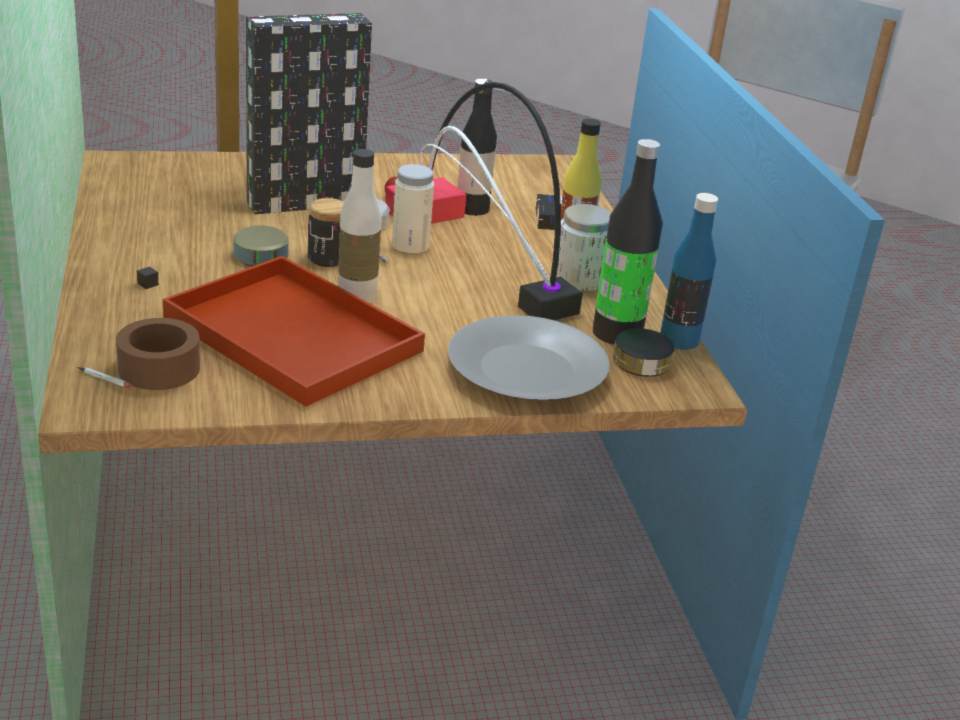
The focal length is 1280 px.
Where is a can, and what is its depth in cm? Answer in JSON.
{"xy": [260, 244], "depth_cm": 197.6}
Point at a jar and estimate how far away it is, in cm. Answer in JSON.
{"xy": [583, 245], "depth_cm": 196.4}
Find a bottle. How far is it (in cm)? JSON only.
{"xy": [691, 278], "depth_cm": 182.3}
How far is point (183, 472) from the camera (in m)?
2.518
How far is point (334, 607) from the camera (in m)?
2.226
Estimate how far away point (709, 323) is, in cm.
214.8
